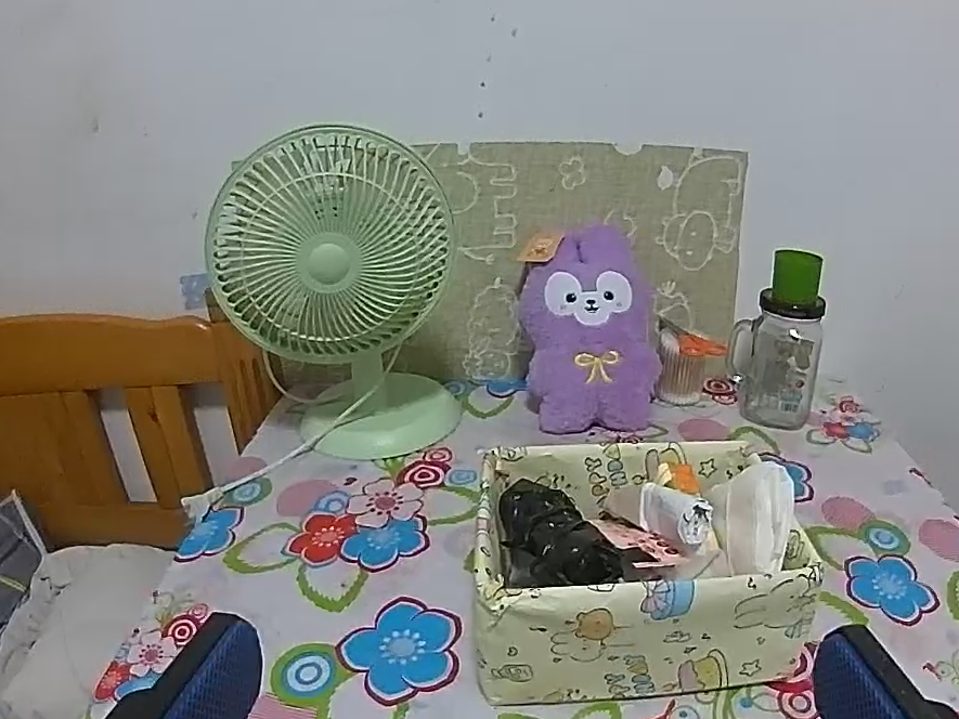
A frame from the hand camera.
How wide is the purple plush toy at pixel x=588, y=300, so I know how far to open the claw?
128 mm.
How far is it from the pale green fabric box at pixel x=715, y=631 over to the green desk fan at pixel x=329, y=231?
412 mm.
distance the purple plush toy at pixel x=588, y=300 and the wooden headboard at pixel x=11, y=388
831 mm.
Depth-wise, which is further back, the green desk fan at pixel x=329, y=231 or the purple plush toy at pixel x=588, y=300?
The purple plush toy.
